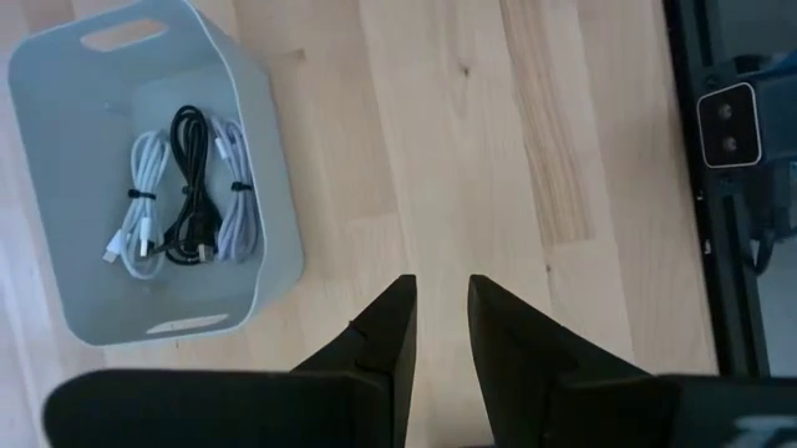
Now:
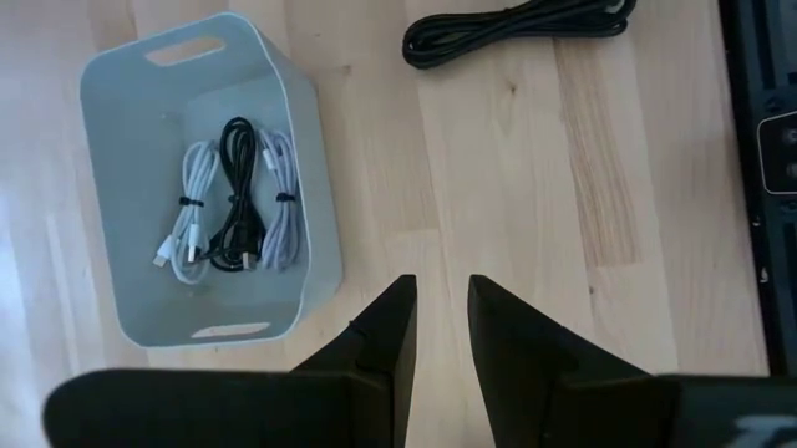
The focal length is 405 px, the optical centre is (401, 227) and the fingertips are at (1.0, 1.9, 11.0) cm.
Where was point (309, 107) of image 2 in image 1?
[260, 93]
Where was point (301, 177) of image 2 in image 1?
[254, 165]
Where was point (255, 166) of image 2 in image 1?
[208, 155]
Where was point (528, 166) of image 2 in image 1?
[483, 148]
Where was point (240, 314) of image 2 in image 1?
[198, 307]
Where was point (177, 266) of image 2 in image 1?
[129, 262]
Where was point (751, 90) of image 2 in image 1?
[691, 67]
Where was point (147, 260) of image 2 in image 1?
[96, 256]
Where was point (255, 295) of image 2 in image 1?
[213, 287]
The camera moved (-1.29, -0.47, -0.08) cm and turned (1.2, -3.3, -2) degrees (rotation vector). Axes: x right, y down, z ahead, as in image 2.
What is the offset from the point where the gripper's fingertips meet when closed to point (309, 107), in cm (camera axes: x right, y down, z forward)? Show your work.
Match in image 1: (260, 93)
Lens distortion: small
Corrected for the turn = (260, 93) rotated by (-1.2, 3.3, 2) degrees = (291, 100)
Disparity in x = 291 - 309 = -18 px
Pixels from centre = 291 - 401 = -110 px
Depth = (focal length * move right - pixels from centre * move ahead) / disparity = (405 * (-1.29) - (-110) * (-0.08)) / (-18) = (-522.45 - 8.8) / (-18) = -531.25 / (-18) = 29.5 cm
Right of the camera = (x - centre x) * depth / focal length = (309 - 401) * 29.5 / 405 = -6.7 cm
Down from the camera = (y - centre y) * depth / focal length = (107 - 227) * 29.5 / 405 = -8.7 cm
Offset = (right, down, depth) - fingertips = (-6.7, -8.7, 29.5) - (1.0, 1.9, 11.0) = (-7.7, -10.6, 18.5) cm
Would closing now pinch that exact spot? no
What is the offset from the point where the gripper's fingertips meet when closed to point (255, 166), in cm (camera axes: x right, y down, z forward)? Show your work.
Match in image 1: (208, 155)
Lens distortion: small, but the shift is too small to rely on once the turn is undone
Depth ~ 32.2 cm
Right of the camera = (x - centre x) * depth / focal length = (255 - 401) * 32.2 / 405 = -11.6 cm
Down from the camera = (y - centre y) * depth / focal length = (166 - 227) * 32.2 / 405 = -4.8 cm
Offset = (right, down, depth) - fingertips = (-11.6, -4.8, 32.2) - (1.0, 1.9, 11.0) = (-12.6, -6.7, 21.2) cm
Would closing now pinch that exact spot? no
